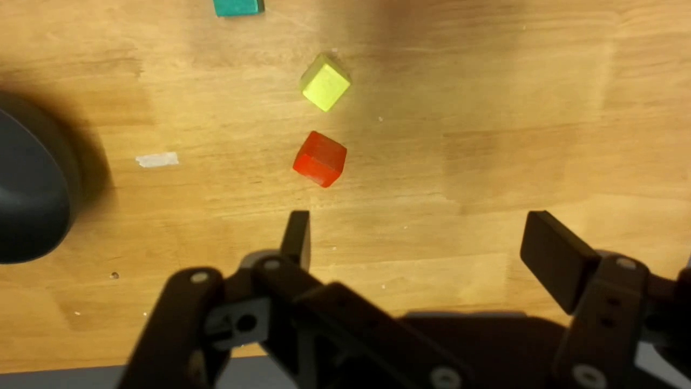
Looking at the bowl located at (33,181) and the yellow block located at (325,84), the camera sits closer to the yellow block.
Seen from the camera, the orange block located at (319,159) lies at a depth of 0.340 m.
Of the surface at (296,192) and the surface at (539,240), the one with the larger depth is the surface at (296,192).
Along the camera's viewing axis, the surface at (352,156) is 0.388 m out.
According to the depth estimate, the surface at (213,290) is 0.102 m from the camera.
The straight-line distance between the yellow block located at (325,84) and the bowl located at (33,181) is 0.314 m.
